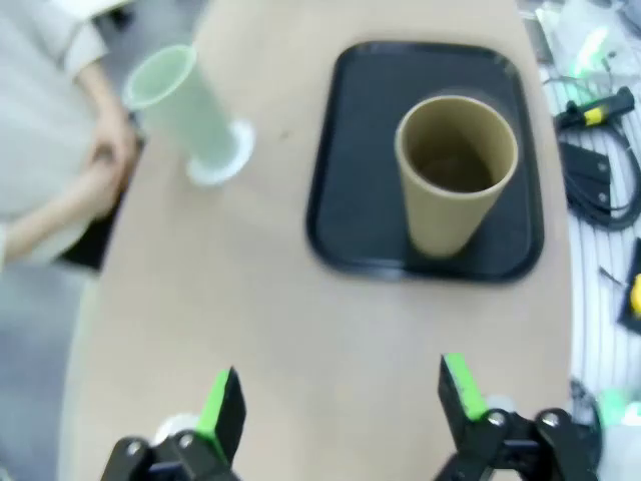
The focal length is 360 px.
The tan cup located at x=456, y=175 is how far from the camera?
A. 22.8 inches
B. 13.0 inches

B

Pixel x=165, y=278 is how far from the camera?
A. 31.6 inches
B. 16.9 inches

B

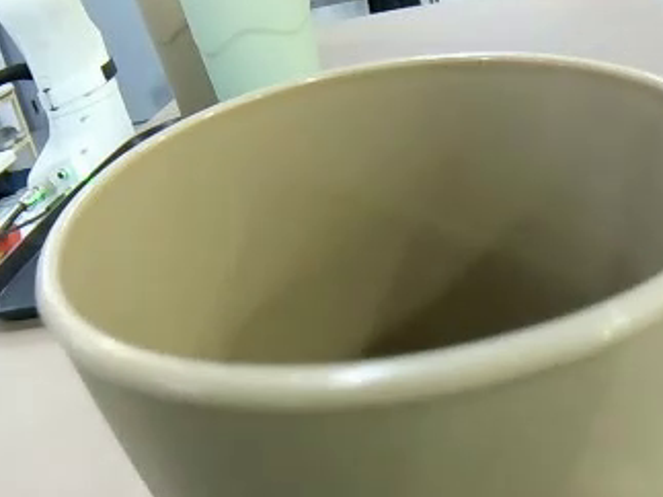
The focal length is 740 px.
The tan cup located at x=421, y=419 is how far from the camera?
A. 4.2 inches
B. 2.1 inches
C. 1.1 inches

B

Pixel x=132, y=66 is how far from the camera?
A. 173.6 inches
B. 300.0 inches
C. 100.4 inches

A

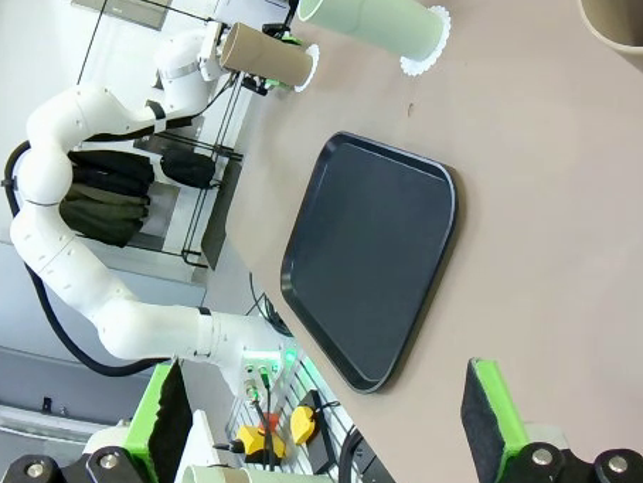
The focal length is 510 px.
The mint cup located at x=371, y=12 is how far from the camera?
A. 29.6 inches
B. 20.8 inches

B

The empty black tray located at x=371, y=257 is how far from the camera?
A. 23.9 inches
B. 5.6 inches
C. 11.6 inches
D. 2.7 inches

A

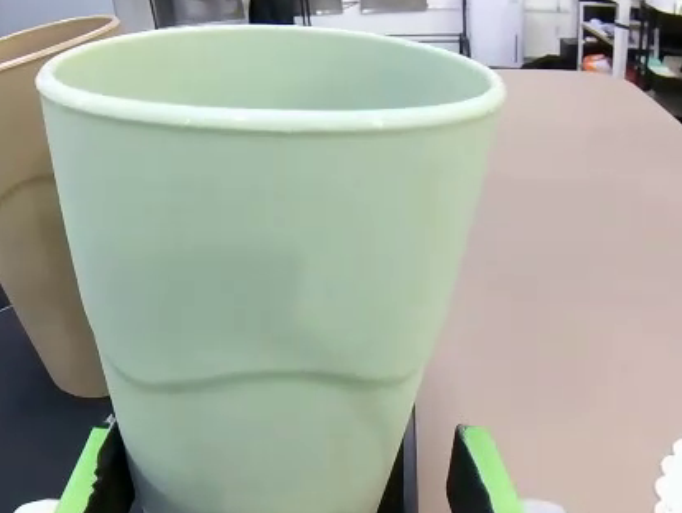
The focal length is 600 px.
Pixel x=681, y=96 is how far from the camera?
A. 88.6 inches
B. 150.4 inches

A

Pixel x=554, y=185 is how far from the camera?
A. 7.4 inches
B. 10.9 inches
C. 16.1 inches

C

